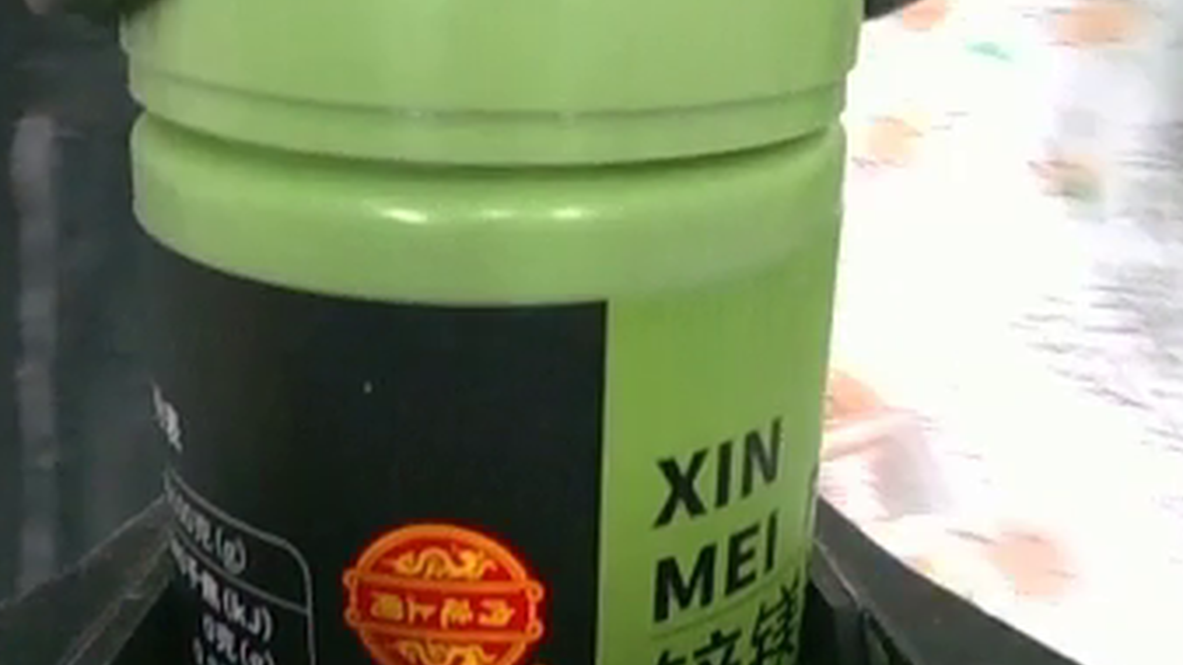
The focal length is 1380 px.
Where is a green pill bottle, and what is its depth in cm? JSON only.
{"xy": [491, 75], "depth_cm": 7.3}
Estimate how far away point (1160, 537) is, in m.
0.291
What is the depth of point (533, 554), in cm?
8.3
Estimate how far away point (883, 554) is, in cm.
11.3
